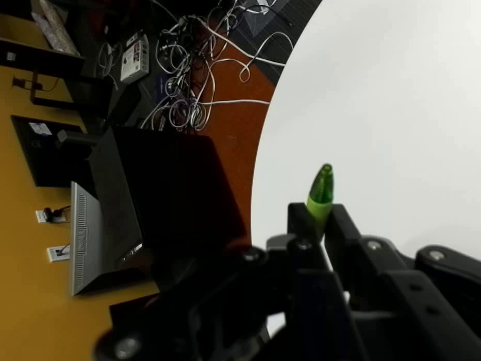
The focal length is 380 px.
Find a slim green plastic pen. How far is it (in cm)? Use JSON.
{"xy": [322, 187], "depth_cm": 15.6}
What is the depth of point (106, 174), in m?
1.389
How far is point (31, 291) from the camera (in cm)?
152.5
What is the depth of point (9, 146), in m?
1.980
